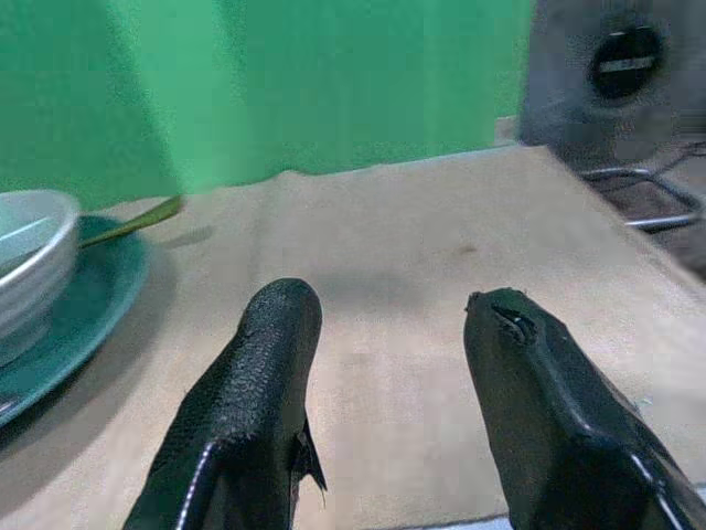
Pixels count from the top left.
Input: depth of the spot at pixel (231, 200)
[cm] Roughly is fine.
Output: 41 cm
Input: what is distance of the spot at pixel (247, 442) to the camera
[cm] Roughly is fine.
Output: 6 cm
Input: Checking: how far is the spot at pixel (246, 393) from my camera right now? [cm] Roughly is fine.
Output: 6 cm
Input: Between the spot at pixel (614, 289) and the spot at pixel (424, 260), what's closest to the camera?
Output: the spot at pixel (614, 289)
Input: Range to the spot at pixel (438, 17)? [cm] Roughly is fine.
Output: 37 cm
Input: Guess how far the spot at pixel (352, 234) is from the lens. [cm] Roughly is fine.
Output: 34 cm
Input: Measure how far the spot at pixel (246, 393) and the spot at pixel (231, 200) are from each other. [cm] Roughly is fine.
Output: 37 cm
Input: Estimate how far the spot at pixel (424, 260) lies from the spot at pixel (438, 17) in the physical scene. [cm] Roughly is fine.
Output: 21 cm
